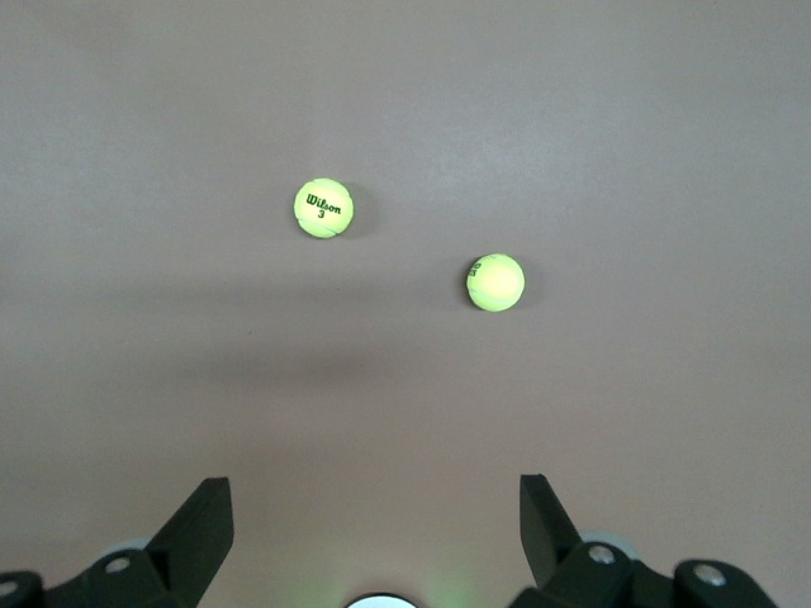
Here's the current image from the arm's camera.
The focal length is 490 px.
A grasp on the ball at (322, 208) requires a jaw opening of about 6.6cm.
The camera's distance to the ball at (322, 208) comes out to 55.3cm.
